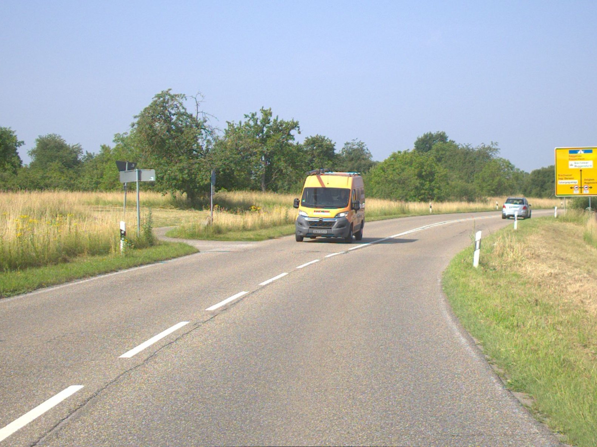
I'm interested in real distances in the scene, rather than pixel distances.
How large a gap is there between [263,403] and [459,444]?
201 cm

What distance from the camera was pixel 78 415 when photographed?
30.3 ft

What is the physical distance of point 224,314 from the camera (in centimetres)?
1792

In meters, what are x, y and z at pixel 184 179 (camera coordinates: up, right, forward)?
(2.61, -6.79, 76.15)

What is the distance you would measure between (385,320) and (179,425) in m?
8.81

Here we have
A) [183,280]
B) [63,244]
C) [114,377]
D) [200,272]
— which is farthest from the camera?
[63,244]

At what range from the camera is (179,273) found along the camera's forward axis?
27175 mm

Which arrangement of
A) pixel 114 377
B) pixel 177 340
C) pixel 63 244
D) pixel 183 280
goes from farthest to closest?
pixel 63 244
pixel 183 280
pixel 177 340
pixel 114 377

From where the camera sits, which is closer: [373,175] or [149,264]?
[149,264]

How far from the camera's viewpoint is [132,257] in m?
29.9

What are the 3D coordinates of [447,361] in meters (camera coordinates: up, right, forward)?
(-1.38, 1.50, 12.88)

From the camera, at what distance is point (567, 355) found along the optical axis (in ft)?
40.7

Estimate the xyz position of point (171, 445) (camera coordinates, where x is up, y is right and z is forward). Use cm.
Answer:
(-140, -80, 811)

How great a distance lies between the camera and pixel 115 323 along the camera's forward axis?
16399 mm

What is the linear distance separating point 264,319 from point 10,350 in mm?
4778

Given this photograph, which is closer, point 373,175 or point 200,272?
point 200,272

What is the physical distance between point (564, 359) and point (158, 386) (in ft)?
12.5

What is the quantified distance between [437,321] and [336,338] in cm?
289

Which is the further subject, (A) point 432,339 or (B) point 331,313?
(B) point 331,313

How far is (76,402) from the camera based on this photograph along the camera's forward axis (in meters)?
9.70

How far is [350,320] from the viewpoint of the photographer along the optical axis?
17342 mm

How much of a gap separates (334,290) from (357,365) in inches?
422

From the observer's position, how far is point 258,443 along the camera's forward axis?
8.28 meters
